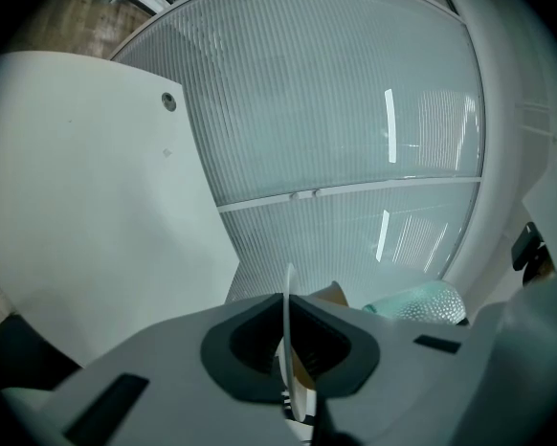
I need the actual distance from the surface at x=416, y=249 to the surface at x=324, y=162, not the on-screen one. The 3D distance between the surface at x=416, y=249 and the surface at x=324, y=162 comes to 0.863 m.
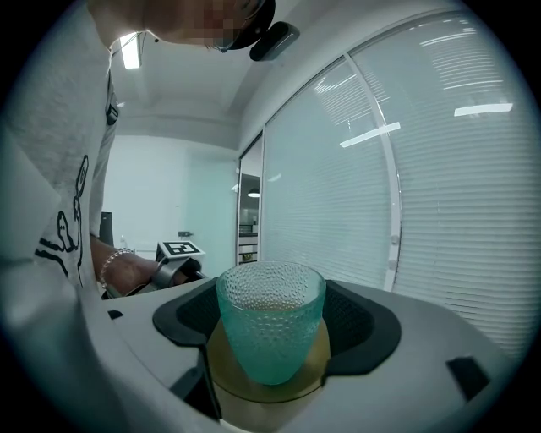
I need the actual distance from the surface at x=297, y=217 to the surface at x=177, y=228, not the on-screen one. The 3D distance between the surface at x=297, y=217 and the surface at x=177, y=228 comes to 1.805 m.
